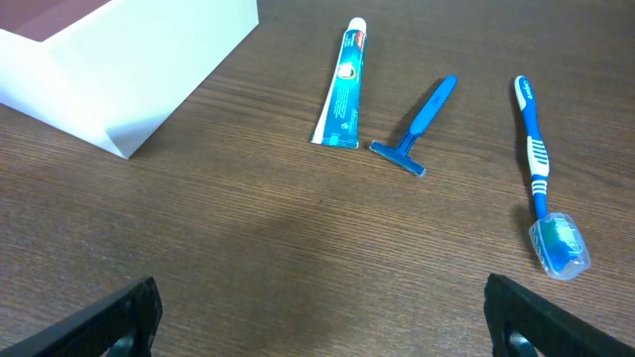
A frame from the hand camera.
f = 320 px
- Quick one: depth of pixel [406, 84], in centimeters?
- 28.7 cm
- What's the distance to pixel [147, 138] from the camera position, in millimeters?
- 238 mm
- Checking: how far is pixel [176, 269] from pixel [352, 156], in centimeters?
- 14.0 cm
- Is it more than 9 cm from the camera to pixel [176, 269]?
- Yes
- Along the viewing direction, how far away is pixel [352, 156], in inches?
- 9.5 in
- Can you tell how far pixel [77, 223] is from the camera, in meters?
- 0.201 m
